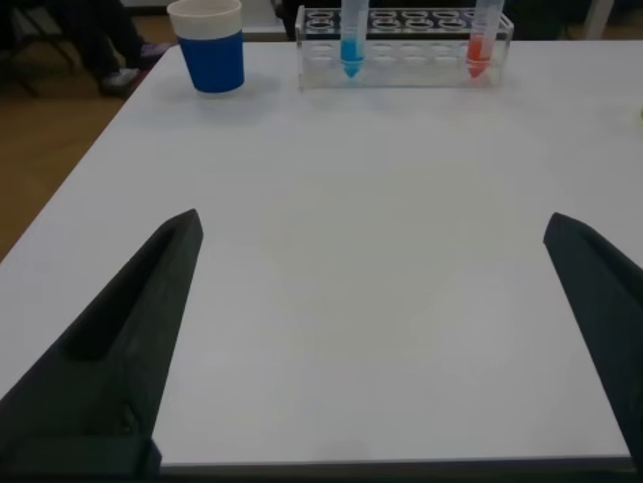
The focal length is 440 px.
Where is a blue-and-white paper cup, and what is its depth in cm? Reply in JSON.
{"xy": [205, 19], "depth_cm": 43.5}
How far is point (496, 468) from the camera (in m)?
0.217
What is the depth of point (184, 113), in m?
0.476
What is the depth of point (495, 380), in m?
0.246
